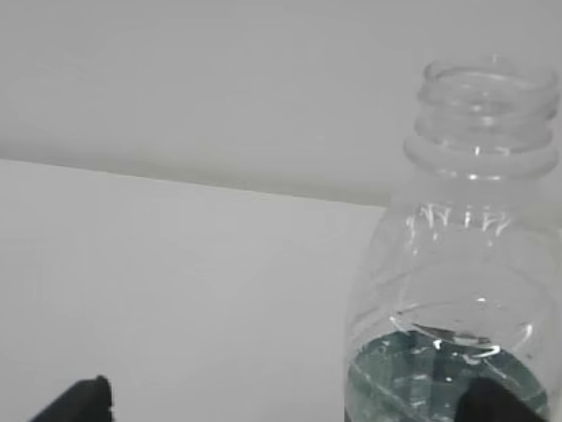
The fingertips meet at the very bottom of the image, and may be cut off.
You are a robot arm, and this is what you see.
Query: how far r the fingers from the uncapped bottle at (453, 357)
Report lengths in cm.
Result: Roughly 6.1 cm.
